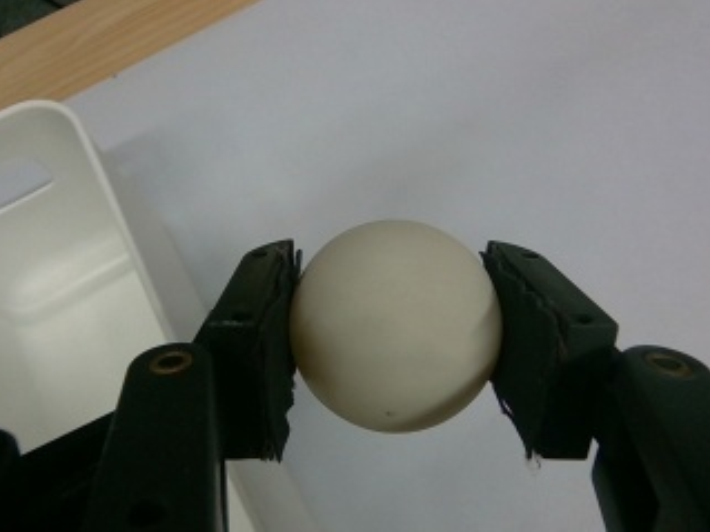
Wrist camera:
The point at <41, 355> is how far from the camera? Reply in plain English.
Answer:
Roughly 23.9 cm.
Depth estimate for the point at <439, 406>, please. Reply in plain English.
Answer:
8.2 cm from the camera.
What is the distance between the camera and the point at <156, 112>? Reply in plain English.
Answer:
I'd estimate 28.6 cm.
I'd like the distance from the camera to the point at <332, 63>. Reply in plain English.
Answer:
It's about 29.3 cm away.
